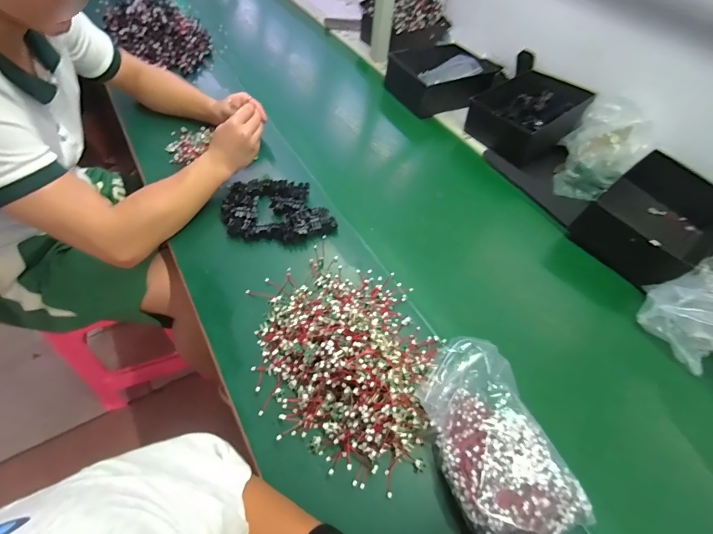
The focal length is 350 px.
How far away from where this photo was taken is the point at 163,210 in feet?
1.867

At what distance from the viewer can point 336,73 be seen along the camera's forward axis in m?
2.331

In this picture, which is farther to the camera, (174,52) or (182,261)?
(174,52)

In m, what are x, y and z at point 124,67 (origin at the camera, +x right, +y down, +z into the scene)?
(-0.498, -0.429, 0.758)

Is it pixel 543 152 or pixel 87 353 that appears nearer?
pixel 543 152

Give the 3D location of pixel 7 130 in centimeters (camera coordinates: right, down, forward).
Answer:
(-44.8, -17.5, 45.3)

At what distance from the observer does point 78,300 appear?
66.1 cm

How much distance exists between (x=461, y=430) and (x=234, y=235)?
0.461 metres

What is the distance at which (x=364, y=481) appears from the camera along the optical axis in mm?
419

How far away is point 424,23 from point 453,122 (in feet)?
1.319

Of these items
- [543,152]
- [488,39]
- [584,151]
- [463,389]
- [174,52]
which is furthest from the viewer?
[488,39]

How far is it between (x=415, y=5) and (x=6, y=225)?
1.174 metres

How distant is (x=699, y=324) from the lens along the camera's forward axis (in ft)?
1.762

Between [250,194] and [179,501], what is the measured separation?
1.720 ft

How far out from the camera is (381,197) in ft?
4.743

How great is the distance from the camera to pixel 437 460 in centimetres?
43.7

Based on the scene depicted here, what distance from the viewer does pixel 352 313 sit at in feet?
1.519

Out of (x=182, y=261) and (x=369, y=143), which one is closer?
(x=182, y=261)

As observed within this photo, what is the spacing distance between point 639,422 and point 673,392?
0.180m

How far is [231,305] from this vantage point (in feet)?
1.781

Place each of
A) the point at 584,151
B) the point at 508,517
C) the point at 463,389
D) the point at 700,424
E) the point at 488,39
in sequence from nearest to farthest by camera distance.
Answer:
the point at 508,517 → the point at 463,389 → the point at 700,424 → the point at 584,151 → the point at 488,39

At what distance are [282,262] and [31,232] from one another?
0.497 metres

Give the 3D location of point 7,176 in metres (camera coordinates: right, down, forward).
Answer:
(-0.461, -0.119, 0.465)
